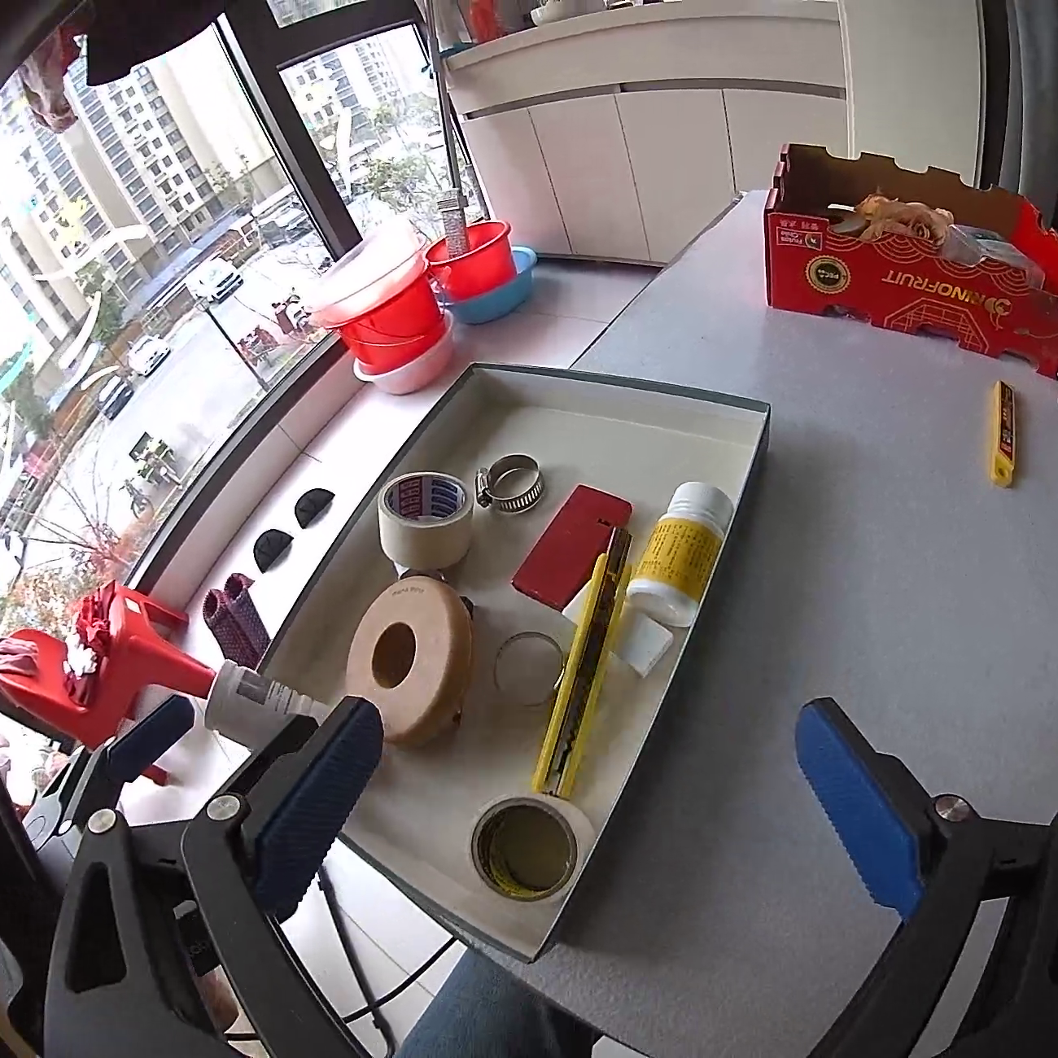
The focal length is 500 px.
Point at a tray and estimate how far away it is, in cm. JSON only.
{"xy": [634, 439], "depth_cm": 29.8}
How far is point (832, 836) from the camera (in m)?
0.17
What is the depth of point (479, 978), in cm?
24.8
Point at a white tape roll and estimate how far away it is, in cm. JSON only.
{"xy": [426, 497], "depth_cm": 27.7}
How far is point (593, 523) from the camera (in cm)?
25.6
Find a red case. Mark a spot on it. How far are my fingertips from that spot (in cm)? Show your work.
Where the fingertips would meet: pixel (592, 695), depth ≈ 12.9 cm
Red case: pixel (557, 567), depth ≈ 24.6 cm
Forward = object depth − fingertip depth = 24.6 − 12.9 = 11.7 cm
Right of the fingertips ≈ -1.6 cm
Down from the fingertips ≈ -3.1 cm
Total distance = √(forward² + right² + down²) = √(11.7² + (-1.6)² + (-3.1)²) = 12.2 cm
